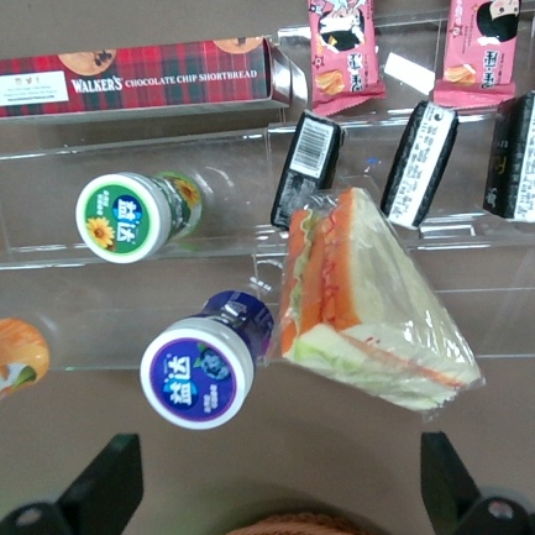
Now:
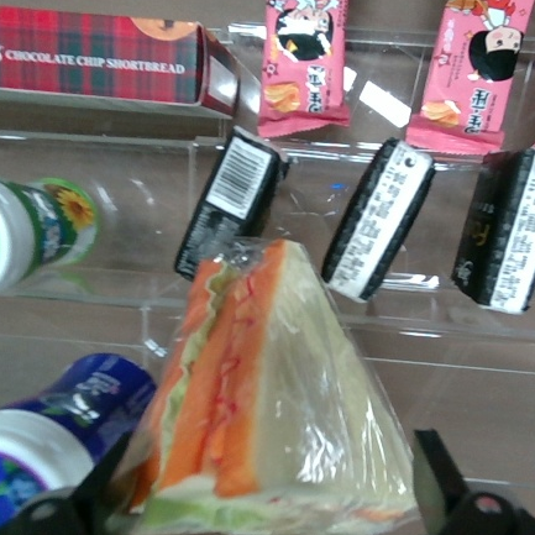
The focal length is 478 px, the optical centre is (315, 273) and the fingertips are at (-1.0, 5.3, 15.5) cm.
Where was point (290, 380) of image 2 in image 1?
[371, 275]
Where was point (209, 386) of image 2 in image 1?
[317, 283]
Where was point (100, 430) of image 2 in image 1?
[245, 331]
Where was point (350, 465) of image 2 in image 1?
[417, 331]
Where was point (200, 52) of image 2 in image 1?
[267, 58]
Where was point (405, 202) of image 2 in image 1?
[438, 147]
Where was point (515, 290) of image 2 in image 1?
[532, 204]
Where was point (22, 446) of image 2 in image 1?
[207, 334]
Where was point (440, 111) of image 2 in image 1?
[459, 74]
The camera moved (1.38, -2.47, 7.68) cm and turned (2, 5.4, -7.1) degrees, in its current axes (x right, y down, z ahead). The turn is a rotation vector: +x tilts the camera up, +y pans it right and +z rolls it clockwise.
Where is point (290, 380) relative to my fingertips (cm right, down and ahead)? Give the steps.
Same point in image 1: (371, 275)
Lens distortion: small
With the camera's turn undone = (371, 275) rotated by (-2, -5.4, 7.1) degrees = (324, 296)
Disparity in y = 296 - 380 = -84 px
Pixels from centre = 296 - 273 = 23 px
Depth = (focal length * move down - pixels from centre * move ahead) / disparity = (478 * (-2.47) - 23 * 7.68) / (-84) = (-1180.66 - 176.64) / (-84) = -1357.3 / (-84) = 16.2 cm
Right of the camera = (x - centre x) * depth / focal length = (290 - 315) * 16.2 / 478 = -0.8 cm
Down from the camera = (y - centre y) * depth / focal length = (380 - 273) * 16.2 / 478 = 3.6 cm
From the fingertips = (right, down, depth) - fingertips = (-0.8, 3.6, 16.2) - (-1.0, 5.3, 15.5) = (0.2, -1.7, 0.7) cm
Would closing now pinch that exact spot? maybe
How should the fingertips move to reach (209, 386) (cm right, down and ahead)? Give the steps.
Same point in image 1: (317, 283)
Lens distortion: small
With the camera's turn undone = (317, 283) rotated by (-2, -5.4, 7.1) degrees = (270, 297)
Disparity in y = 297 - 386 = -89 px
Pixels from centre = 297 - 273 = 24 px
Depth = (focal length * move down - pixels from centre * move ahead) / disparity = (478 * (-2.47) - 24 * 7.68) / (-89) = (-1180.66 - 184.32) / (-89) = -1364.98 / (-89) = 15.3 cm
Right of the camera = (x - centre x) * depth / focal length = (209 - 315) * 15.3 / 478 = -3.4 cm
Down from the camera = (y - centre y) * depth / focal length = (386 - 273) * 15.3 / 478 = 3.6 cm
From the fingertips = (right, down, depth) - fingertips = (-3.4, 3.6, 15.3) - (-1.0, 5.3, 15.5) = (-2.4, -1.7, -0.2) cm
Would closing now pinch that exact spot? maybe
